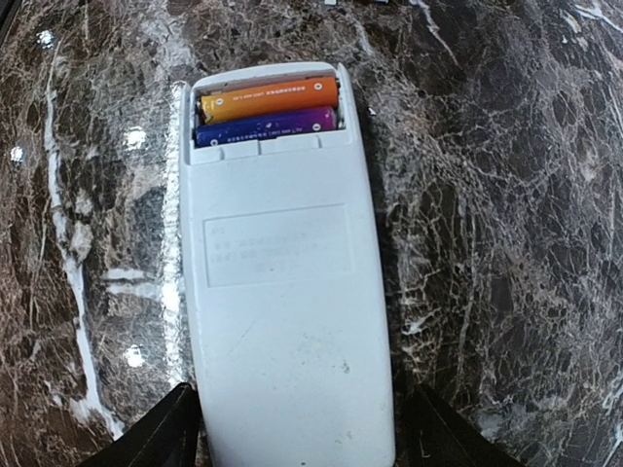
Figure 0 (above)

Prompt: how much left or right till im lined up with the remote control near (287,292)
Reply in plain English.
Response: Measured sideways from the fingers, the position of the remote control near (287,292) is 0.4 centimetres left.

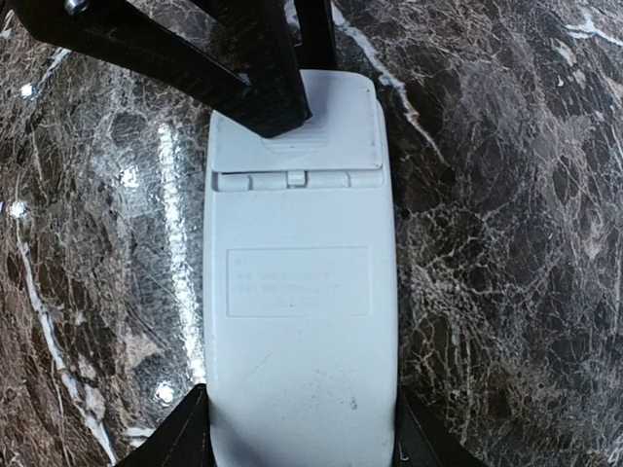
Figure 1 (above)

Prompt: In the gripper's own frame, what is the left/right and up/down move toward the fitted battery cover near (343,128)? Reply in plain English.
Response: Getting the TCP in line with the fitted battery cover near (343,128) takes 1.1 centimetres right and 7.5 centimetres up.

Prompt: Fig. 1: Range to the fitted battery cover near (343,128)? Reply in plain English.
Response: The fitted battery cover near (343,128) appears at a camera distance of 9.1 centimetres.

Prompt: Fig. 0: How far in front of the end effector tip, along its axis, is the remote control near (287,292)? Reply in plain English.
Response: The along-axis distance from the fingertips to the remote control near (287,292) works out to 0.7 centimetres.

